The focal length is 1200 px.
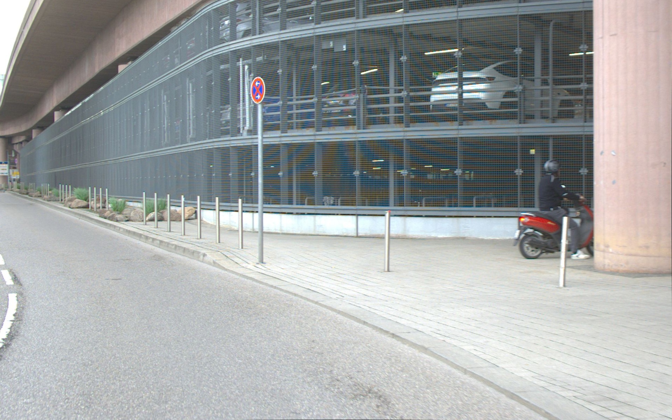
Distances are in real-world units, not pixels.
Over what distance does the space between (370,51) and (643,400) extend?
86.0 ft

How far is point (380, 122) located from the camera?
30.5m

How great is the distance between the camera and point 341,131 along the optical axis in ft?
96.2

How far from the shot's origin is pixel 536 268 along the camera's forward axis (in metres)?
18.4

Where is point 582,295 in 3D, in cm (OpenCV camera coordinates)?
(291, 105, 1405)

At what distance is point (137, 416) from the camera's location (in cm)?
763

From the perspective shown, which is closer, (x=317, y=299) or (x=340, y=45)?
(x=317, y=299)

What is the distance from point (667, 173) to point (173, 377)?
9826 millimetres

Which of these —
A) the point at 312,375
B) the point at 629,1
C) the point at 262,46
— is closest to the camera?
the point at 312,375

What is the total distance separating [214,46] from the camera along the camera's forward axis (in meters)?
35.3

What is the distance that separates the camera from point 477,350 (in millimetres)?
10023

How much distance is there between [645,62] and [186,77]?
2523 centimetres

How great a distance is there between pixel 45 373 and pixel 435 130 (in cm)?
1858

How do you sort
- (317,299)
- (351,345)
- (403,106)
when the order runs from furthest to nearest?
(403,106) > (317,299) > (351,345)

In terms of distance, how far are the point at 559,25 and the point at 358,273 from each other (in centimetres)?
1020

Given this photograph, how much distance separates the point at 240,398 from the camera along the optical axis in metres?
8.20

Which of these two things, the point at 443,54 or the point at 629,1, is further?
the point at 443,54

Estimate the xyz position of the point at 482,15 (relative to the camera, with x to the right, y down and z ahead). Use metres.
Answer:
(3.27, -4.16, 26.40)

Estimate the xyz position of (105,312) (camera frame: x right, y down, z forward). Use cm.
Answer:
(-258, 120, 1352)

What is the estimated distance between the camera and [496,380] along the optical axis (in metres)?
8.45

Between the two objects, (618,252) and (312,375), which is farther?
(618,252)

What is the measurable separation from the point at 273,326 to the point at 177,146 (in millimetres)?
30719

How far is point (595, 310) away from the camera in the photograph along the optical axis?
12531mm
